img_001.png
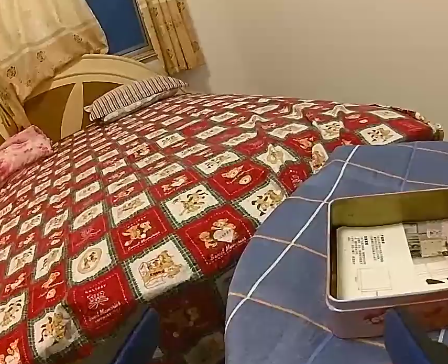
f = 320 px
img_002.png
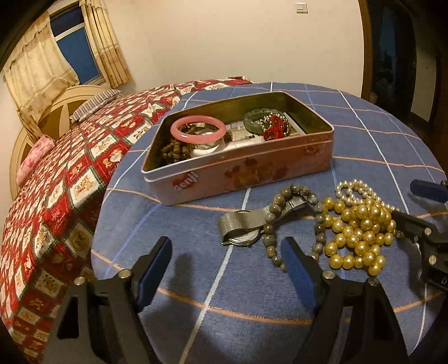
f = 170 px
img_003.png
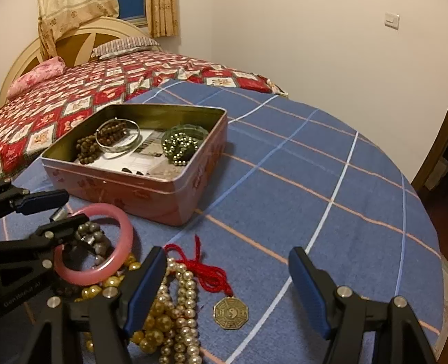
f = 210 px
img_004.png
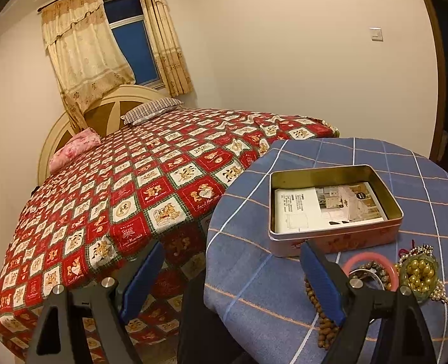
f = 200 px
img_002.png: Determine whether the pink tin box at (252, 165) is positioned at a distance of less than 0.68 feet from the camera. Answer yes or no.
Yes
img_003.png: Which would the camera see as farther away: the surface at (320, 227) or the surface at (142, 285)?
surface at (320, 227)
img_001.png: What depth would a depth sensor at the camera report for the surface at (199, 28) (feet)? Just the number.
8
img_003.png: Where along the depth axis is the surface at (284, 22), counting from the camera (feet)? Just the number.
4
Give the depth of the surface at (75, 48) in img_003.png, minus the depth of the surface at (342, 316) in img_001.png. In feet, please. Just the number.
4
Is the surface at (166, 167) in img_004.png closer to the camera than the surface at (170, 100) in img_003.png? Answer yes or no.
No
